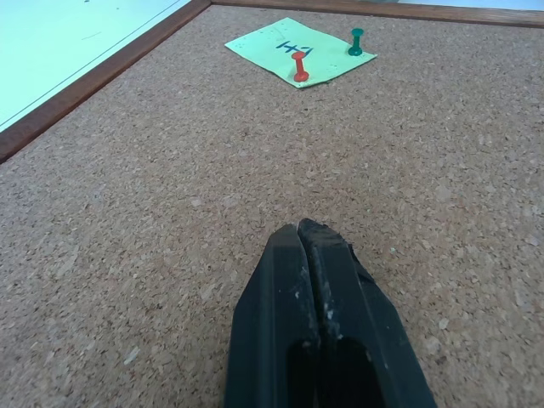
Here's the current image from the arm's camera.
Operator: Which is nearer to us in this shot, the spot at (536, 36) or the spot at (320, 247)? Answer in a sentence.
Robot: Weighing the spot at (536, 36) against the spot at (320, 247) for camera distance, the nearer is the spot at (320, 247).
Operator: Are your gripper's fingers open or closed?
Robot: Closed.
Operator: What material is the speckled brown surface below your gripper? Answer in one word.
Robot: Cork
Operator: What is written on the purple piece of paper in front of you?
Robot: The paper is green, not purple.
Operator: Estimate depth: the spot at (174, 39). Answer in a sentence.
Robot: From the viewpoint of this photo, the spot at (174, 39) is 8.5 inches away.
